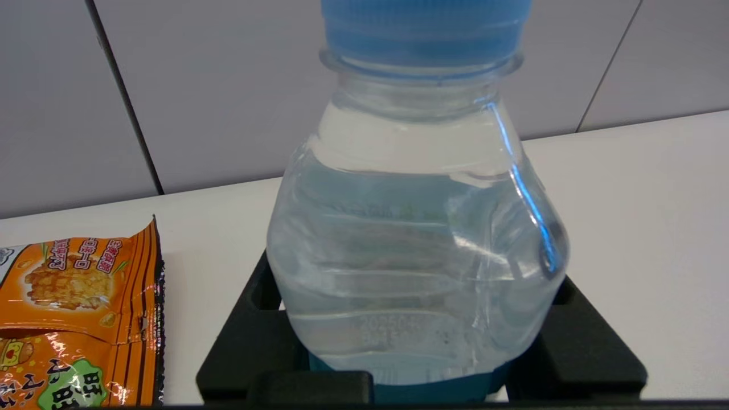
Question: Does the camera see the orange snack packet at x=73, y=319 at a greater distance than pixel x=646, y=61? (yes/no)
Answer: no

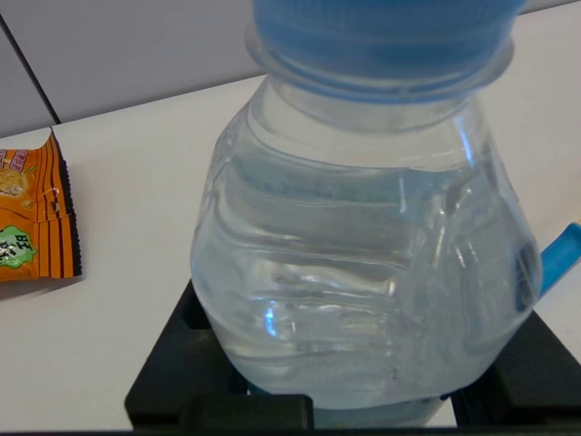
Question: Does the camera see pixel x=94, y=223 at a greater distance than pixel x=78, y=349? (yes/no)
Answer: yes

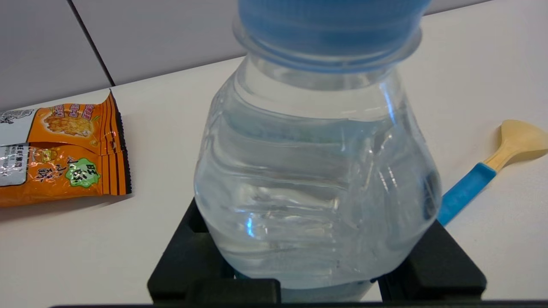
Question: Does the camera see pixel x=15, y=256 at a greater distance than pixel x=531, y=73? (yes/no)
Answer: no

